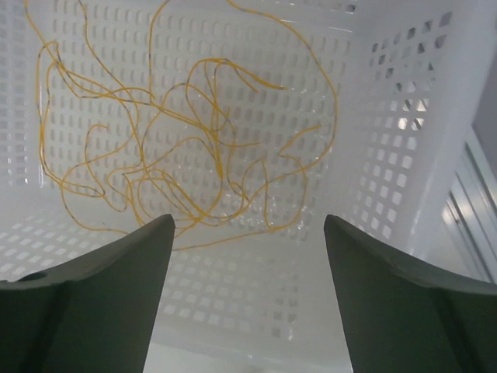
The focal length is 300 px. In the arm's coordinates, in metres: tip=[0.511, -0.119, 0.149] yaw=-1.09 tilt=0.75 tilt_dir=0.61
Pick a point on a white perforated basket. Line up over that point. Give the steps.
White perforated basket: pixel (406, 62)
Spot straight below the gripper: (266, 189)
Gap right in the image: about 0.091 m
Gap up in the image: about 0.088 m
Image right, in the arm's axes = (cos(yaw), sin(yaw)) = (cos(-1.09), sin(-1.09)) = (0.462, -0.887)
Image up, in the arm's axes = (-sin(yaw), cos(yaw)) = (0.887, 0.462)
Move = gap right * image right + gap up * image up = 0.091 * (0.462, -0.887) + 0.088 * (0.887, 0.462) = (0.120, -0.040) m
New position = tip + move = (0.511, -0.119) + (0.120, -0.040) = (0.631, -0.159) m
Distance to move = sqrt(0.120^2 + (-0.040)^2) = 0.126 m
Already lined up (within 0.02 m)? 0.126 >= 0.02, so no
